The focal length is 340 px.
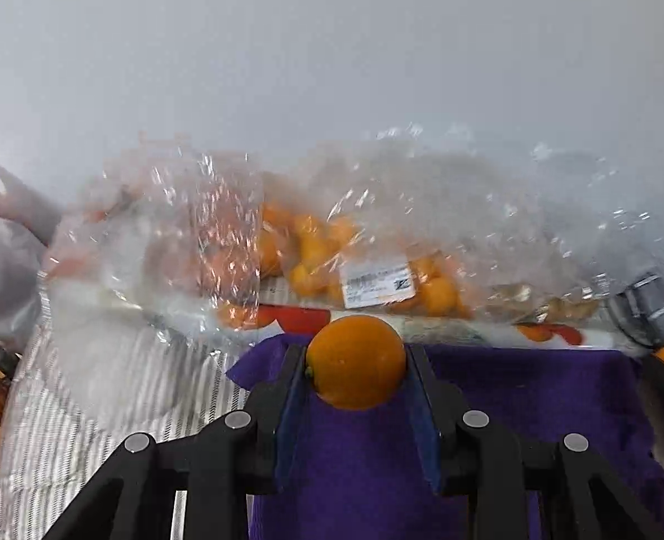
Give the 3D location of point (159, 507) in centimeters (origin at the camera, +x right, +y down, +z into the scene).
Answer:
(-4.1, 5.4, 5.7)

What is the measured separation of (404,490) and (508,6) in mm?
379

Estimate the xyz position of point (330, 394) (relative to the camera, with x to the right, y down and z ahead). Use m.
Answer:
(-0.001, 0.039, 0.104)

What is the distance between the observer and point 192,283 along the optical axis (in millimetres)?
234

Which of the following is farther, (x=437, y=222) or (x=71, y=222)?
(x=437, y=222)

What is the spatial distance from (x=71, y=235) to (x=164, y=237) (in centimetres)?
8.0

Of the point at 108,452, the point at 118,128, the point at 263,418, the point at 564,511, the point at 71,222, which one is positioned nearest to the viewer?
the point at 564,511

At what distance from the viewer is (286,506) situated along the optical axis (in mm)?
164

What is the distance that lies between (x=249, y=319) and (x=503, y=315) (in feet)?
0.715

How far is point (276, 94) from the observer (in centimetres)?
26.2

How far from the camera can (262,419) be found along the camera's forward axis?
0.080 meters

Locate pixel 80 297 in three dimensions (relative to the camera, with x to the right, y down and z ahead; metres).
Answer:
(-0.216, 0.023, 0.234)

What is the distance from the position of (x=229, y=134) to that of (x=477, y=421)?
0.295 meters

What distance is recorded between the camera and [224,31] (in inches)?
8.63

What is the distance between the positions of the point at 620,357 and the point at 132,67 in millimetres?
534

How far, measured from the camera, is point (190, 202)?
24.2cm

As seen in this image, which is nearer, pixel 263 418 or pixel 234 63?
pixel 263 418

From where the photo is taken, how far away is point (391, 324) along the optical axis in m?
0.253

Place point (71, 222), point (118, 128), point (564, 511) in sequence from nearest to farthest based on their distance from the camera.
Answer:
point (564, 511) < point (71, 222) < point (118, 128)

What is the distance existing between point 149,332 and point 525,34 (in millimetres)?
401

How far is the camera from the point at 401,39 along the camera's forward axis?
0.740 ft

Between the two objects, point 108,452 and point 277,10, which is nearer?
point 108,452

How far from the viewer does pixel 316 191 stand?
0.286 metres
